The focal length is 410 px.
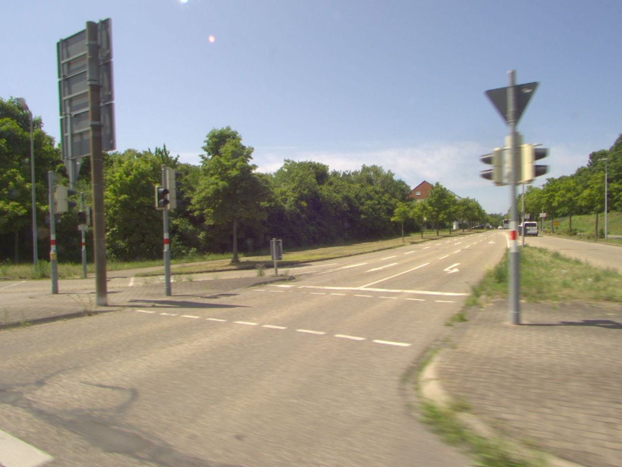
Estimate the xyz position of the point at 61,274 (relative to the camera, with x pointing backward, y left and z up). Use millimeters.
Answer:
(-19158, 11580, -1815)

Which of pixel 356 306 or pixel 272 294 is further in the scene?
pixel 272 294

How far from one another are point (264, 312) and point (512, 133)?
5.68m

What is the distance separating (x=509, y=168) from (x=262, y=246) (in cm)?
3527

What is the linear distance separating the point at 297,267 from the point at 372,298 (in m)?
12.1

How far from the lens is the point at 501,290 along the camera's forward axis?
10.4 metres

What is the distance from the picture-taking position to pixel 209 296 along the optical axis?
11389mm

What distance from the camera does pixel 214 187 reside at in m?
22.8

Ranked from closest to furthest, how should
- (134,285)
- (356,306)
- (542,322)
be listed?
1. (542,322)
2. (356,306)
3. (134,285)

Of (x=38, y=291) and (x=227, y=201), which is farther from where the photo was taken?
(x=227, y=201)

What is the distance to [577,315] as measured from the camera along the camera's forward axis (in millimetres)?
7963

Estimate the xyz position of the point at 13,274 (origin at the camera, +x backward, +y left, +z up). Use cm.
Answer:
(-1800, 1296, -171)

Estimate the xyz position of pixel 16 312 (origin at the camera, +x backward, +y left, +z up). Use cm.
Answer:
(-827, 589, -151)

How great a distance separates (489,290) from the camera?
10.9 metres

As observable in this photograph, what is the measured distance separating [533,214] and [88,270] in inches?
3095

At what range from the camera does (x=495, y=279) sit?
12.0m

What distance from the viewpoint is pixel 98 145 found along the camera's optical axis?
979 centimetres

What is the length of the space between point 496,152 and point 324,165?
55784mm

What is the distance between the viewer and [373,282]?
557 inches

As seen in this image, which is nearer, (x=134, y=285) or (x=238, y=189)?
(x=134, y=285)

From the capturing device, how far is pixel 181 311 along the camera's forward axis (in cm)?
888

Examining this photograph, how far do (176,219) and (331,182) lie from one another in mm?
30378

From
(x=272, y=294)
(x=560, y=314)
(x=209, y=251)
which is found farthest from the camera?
(x=209, y=251)
